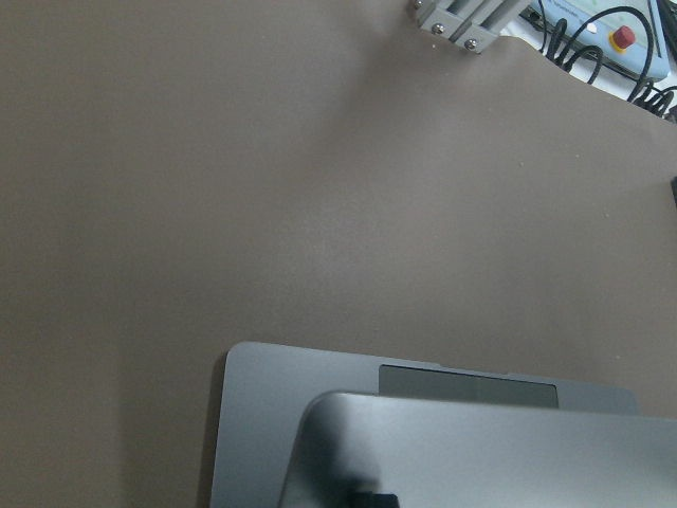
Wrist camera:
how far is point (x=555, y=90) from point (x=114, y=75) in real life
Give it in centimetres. 37.4
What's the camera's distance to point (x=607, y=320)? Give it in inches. 15.3
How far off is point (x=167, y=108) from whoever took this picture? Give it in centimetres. 27.2
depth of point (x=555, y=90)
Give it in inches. 17.8
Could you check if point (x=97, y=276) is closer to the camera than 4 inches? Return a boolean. False
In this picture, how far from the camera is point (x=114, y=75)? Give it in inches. 10.4
